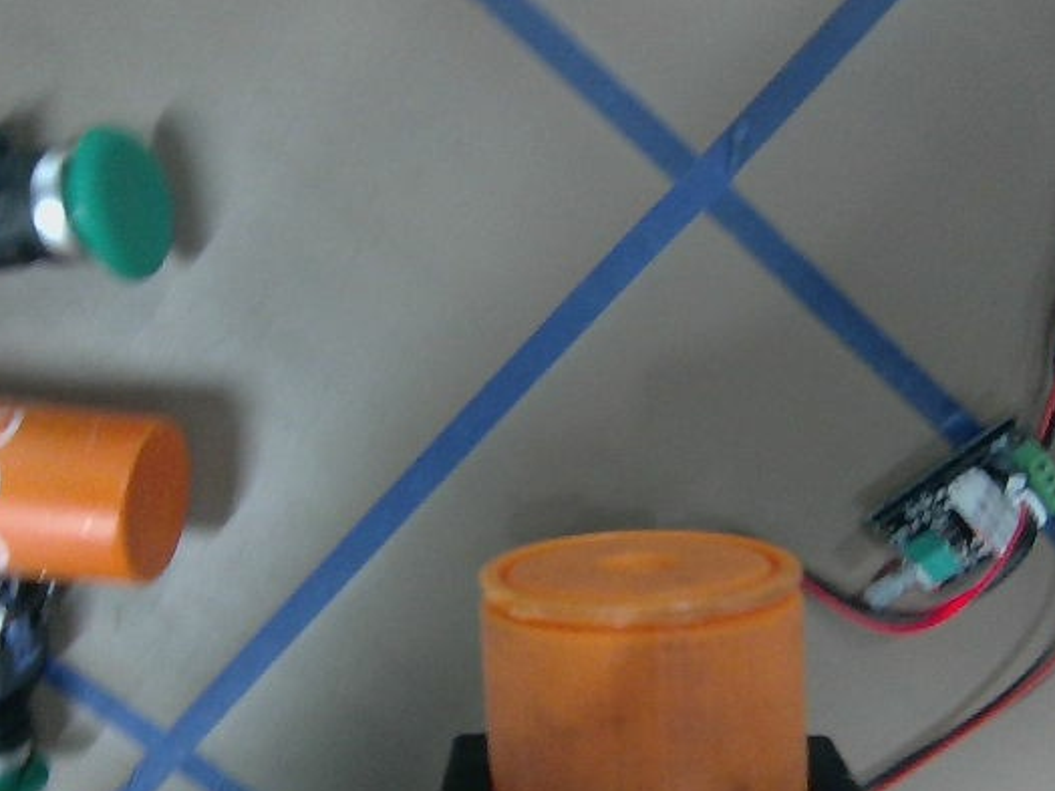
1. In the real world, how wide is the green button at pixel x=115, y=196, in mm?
23 millimetres
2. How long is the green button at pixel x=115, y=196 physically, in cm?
3.4 centimetres
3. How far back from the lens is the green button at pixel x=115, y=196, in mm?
213 millimetres
